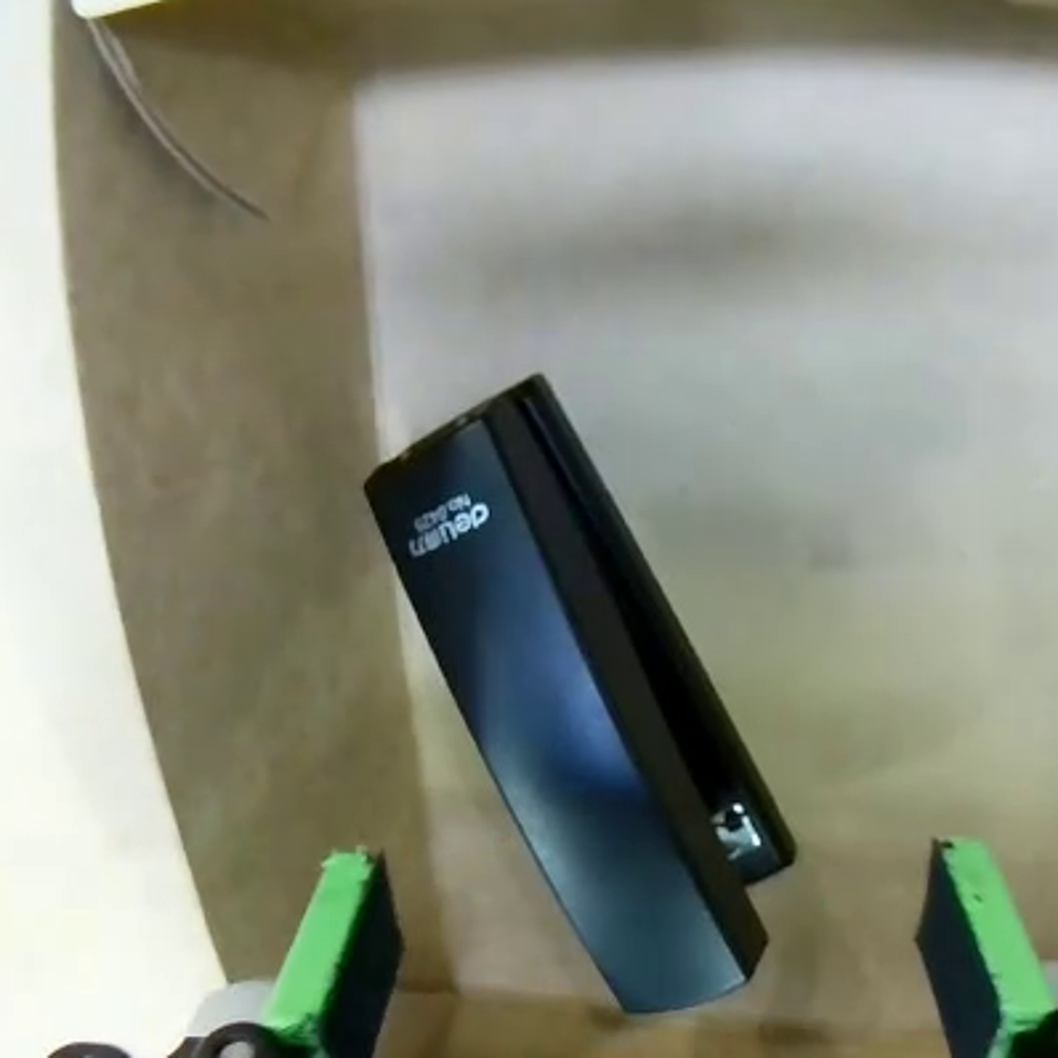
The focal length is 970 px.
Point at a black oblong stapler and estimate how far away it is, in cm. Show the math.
Location: (586, 705)
Endpoints: (442, 429), (738, 988)
Size in pixels = sqrt((738 - 442)**2 + (988 - 429)**2) = 633 px
Real size ~ 11.5 cm
Depth = focal length * real size / size in pixels = 970 * 11.5 / 633 = 17.6 cm
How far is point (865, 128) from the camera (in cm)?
15.4
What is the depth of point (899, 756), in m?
0.201
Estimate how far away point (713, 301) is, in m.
0.172
